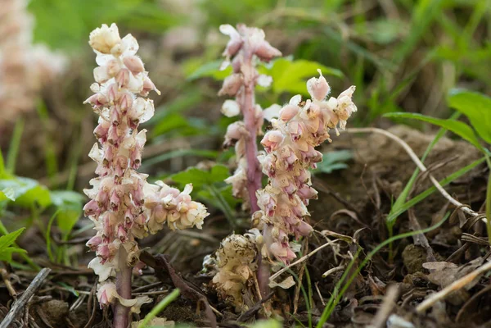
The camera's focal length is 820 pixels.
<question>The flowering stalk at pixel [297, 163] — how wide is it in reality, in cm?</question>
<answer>~2.4 cm.</answer>
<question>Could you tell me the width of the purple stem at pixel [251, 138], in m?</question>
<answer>~0.005 m.</answer>
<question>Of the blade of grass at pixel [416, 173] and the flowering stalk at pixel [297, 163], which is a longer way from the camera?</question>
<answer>The blade of grass.</answer>
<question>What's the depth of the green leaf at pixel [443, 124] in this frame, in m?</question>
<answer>~0.376 m.</answer>
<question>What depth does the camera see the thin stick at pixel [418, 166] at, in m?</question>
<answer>~0.428 m.</answer>
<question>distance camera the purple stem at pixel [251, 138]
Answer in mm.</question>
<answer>~394 mm.</answer>
